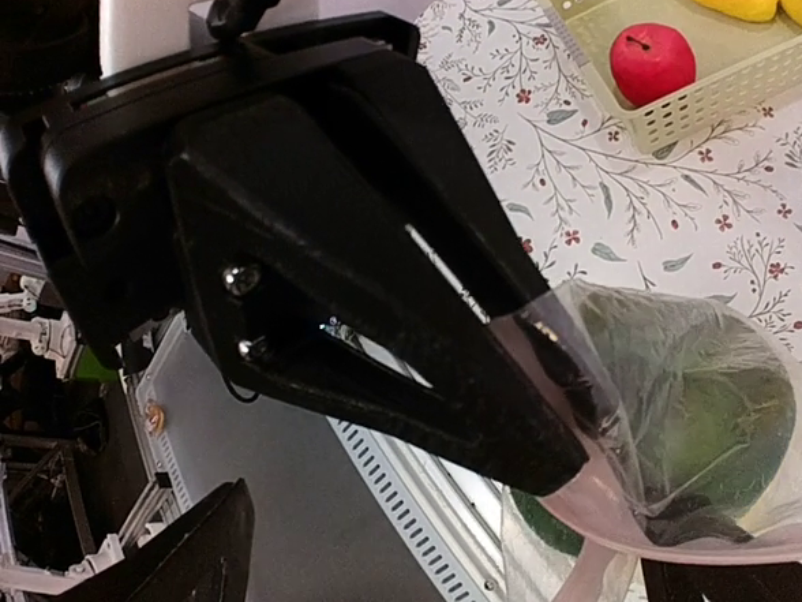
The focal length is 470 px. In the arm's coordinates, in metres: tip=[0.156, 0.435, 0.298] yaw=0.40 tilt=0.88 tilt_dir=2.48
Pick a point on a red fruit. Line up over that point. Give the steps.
Red fruit: pixel (652, 63)
Spot straight below the gripper: (630, 429)
Offset right in the picture ≈ 0.072 m
Offset up in the picture ≈ 0.271 m
Picture right, in the arm's axes = (cos(yaw), sin(yaw)) = (cos(0.40), sin(0.40)) = (0.921, 0.389)
Picture up, in the arm's axes = (-sin(yaw), cos(yaw)) = (-0.389, 0.921)
Move = offset right × picture right + offset up × picture up = 0.072 × (0.921, 0.389) + 0.271 × (-0.389, 0.921) = (-0.039, 0.278) m
Target = tip + move = (0.156, 0.435) + (-0.039, 0.278) = (0.117, 0.713) m
Length of the move = √((-0.039)² + 0.278²) = 0.281 m
Lined up to begin with (within 0.02 m)? 0.281 ≥ 0.02, so no
